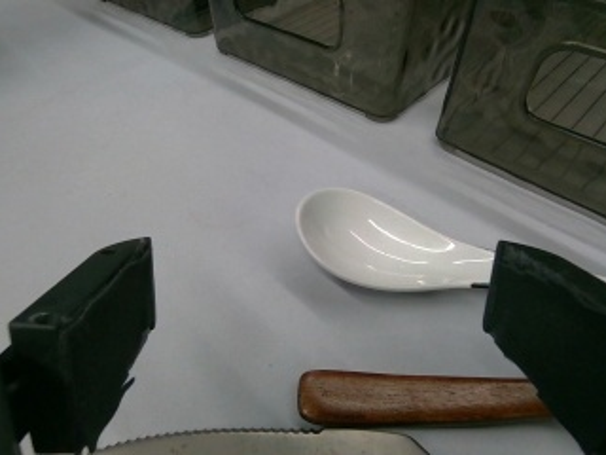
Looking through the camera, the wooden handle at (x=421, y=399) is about 0.125 m away.
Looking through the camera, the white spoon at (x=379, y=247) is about 0.162 m away.
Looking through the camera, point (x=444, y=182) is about 0.196 m away.
